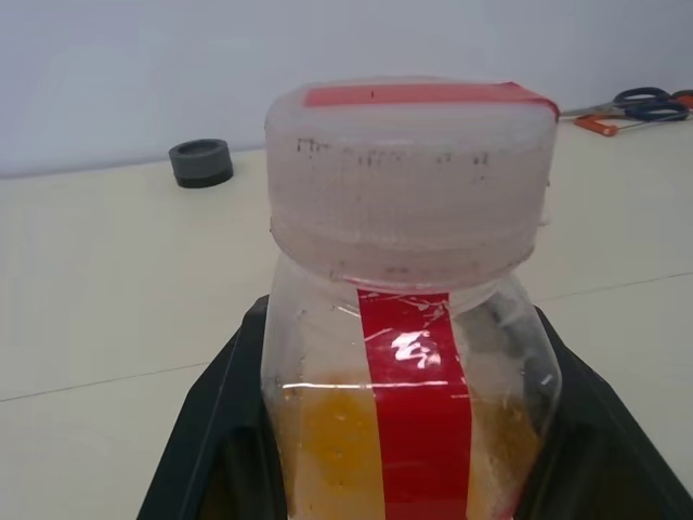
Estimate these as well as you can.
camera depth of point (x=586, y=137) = 51.4 centimeters
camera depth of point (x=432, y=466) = 6.1 centimeters
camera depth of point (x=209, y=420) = 6.1 centimeters
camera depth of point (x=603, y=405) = 6.6 centimeters
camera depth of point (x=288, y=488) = 6.7 centimeters
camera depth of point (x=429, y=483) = 6.3 centimeters
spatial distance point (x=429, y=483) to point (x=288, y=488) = 2.2 centimeters
